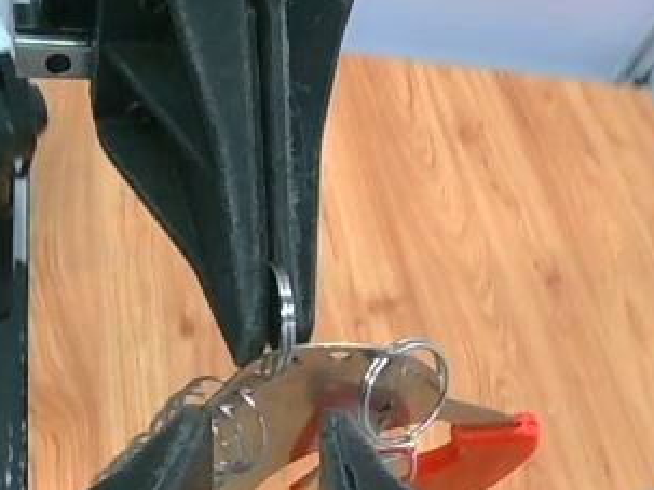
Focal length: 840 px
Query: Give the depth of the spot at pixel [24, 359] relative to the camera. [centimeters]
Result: 57.4
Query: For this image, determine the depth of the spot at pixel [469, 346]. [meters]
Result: 0.703
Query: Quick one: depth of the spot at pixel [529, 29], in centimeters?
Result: 100.6
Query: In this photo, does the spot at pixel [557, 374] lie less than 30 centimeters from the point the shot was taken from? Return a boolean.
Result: False
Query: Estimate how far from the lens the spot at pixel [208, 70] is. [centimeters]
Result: 15.8
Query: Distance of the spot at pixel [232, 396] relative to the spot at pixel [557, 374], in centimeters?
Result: 59.4
